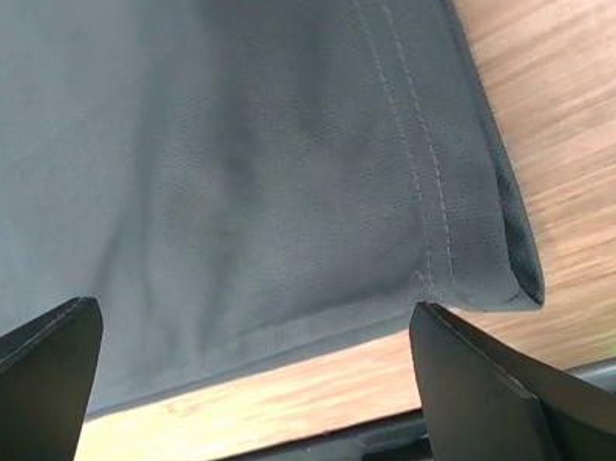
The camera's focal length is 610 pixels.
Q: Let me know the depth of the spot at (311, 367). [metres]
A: Approximately 0.216 m.
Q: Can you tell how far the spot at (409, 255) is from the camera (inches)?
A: Approximately 7.3 in.
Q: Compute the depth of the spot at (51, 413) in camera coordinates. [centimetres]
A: Approximately 11.4 cm.
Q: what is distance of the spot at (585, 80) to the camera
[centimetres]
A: Approximately 15.3 cm.
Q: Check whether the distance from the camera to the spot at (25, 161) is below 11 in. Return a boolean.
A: True
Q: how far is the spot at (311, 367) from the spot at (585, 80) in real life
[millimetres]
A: Approximately 125 mm.
